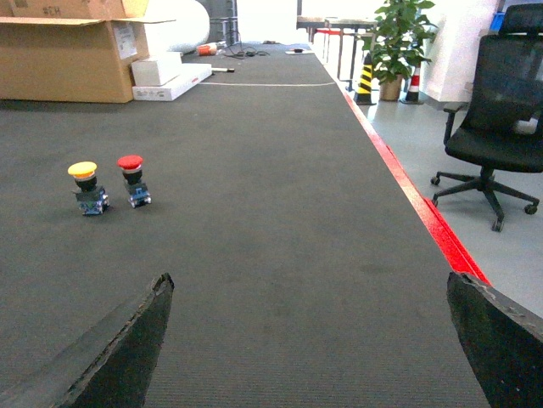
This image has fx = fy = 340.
The distance between the camera and point (132, 174) comes out to 53.2 centimeters.
The camera sees point (232, 202) at a depth of 57.9 centimeters.
Straight-line distance, point (132, 174) to point (120, 34): 79.2 centimeters.
Point (33, 363) has a depth from the camera of 31.7 centimeters.
The camera sees point (330, 289) at a depth of 40.1 centimeters.
